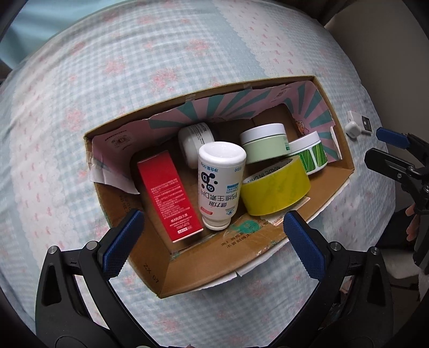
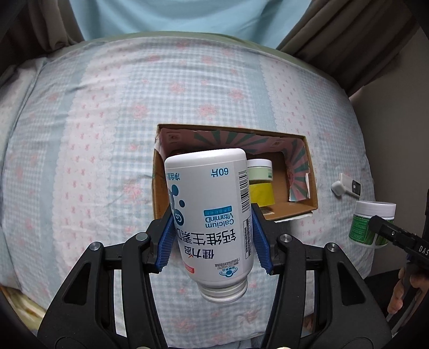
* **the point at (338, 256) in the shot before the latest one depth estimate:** 54 millimeters.
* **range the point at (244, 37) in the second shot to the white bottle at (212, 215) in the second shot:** 990 millimeters.
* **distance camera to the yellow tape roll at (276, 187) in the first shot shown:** 173 millimeters.
